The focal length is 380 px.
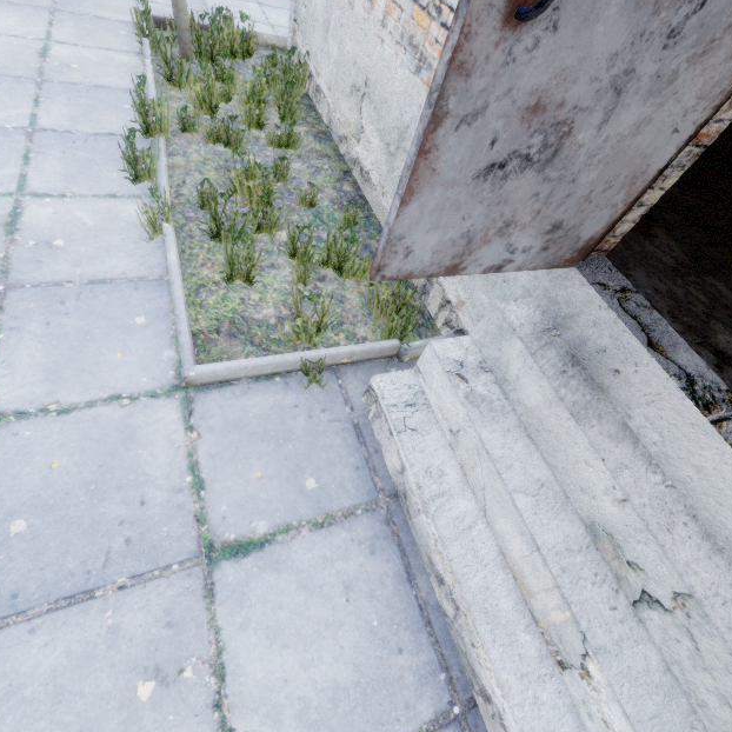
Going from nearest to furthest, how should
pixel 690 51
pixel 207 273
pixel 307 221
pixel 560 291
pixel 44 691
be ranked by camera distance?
pixel 690 51 < pixel 44 691 < pixel 560 291 < pixel 207 273 < pixel 307 221

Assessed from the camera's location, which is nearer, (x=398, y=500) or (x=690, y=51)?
(x=690, y=51)

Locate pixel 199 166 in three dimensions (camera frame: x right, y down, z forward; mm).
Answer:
(-1641, -1964, 3688)

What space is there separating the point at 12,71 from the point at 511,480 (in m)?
5.98

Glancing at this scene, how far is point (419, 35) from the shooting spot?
2870mm

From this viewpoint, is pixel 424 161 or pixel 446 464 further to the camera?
pixel 446 464

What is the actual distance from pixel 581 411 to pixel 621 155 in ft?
3.59

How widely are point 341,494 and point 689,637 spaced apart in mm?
1609

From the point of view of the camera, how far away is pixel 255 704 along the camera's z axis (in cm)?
163

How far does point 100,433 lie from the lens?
2087 millimetres

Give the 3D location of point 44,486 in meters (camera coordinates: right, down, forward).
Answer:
(-1.62, 0.61, 1.88)

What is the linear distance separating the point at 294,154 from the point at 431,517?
13.3ft

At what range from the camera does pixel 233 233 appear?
2.99 metres

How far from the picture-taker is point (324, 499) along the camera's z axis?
7.17 feet

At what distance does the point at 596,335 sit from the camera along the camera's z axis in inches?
76.7

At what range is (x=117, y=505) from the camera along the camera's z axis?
191 cm

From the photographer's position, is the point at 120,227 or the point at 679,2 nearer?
the point at 679,2

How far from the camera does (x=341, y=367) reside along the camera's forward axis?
2743 mm

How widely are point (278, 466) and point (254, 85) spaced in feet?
14.6

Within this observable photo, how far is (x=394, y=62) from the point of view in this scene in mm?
3223

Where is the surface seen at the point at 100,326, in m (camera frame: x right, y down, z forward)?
(-1.74, -0.26, 2.46)

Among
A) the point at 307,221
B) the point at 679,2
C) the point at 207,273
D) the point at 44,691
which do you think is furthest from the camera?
the point at 307,221

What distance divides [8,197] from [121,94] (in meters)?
2.04
